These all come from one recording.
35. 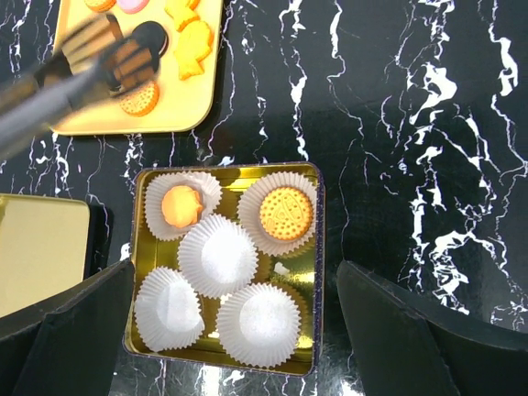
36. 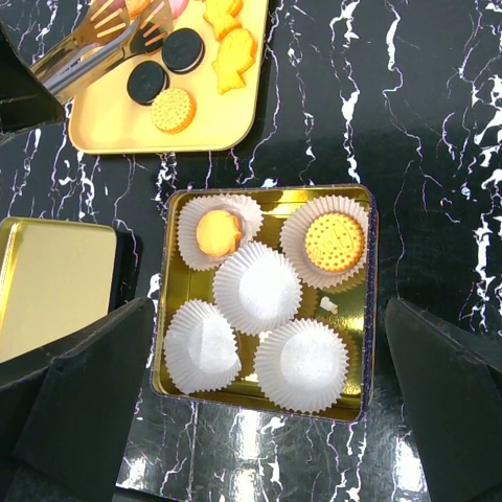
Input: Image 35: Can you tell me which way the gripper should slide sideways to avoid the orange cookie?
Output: Right
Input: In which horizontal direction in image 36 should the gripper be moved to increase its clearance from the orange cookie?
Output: Left
